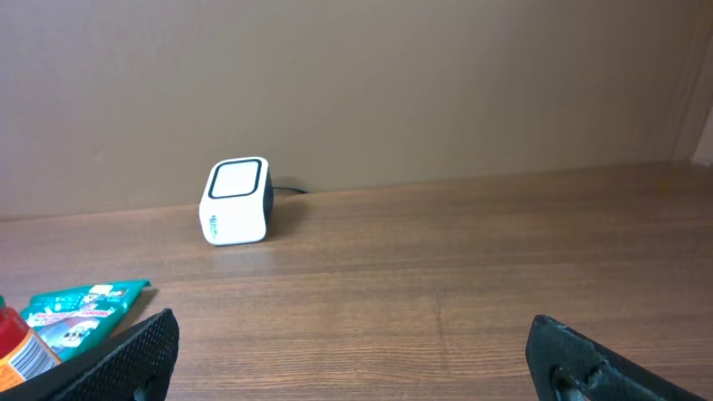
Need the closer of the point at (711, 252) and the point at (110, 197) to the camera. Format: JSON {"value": "point at (711, 252)"}
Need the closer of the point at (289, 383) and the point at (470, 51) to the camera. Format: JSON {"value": "point at (289, 383)"}
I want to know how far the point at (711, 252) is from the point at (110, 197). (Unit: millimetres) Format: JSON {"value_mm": 877}
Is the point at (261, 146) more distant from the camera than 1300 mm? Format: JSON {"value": false}
